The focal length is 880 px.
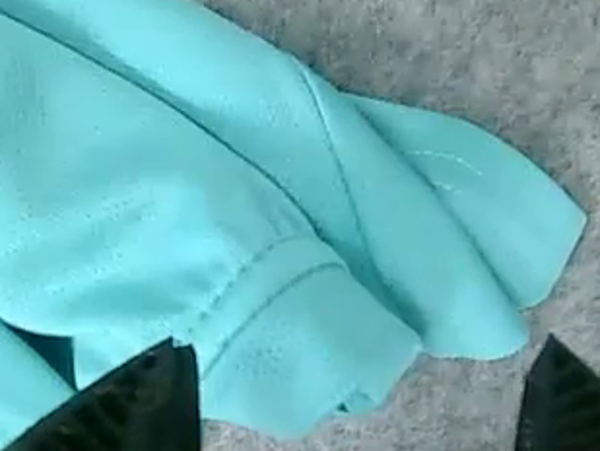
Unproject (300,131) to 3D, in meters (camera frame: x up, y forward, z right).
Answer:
(0.018, 0.169, 0.000)

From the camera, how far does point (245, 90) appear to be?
16.5 cm

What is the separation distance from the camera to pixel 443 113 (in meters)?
0.187

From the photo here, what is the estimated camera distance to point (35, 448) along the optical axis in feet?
0.333

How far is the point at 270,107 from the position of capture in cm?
16.7

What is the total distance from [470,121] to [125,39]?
0.075 m

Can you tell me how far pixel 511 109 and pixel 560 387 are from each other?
88mm

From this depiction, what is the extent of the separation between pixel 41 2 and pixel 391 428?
0.128 metres

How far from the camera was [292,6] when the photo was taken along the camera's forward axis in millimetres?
179

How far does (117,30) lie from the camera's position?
6.32 inches

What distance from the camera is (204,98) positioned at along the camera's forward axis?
0.541ft

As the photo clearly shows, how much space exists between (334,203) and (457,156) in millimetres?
32

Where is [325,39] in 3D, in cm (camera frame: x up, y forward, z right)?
(3.8, 18.2, 0.5)

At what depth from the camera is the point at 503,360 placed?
8.30 inches

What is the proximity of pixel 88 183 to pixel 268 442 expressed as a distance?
0.301 ft

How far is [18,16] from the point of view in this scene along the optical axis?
0.160m

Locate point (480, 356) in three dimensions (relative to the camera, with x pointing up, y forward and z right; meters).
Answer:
(-0.029, 0.199, 0.040)
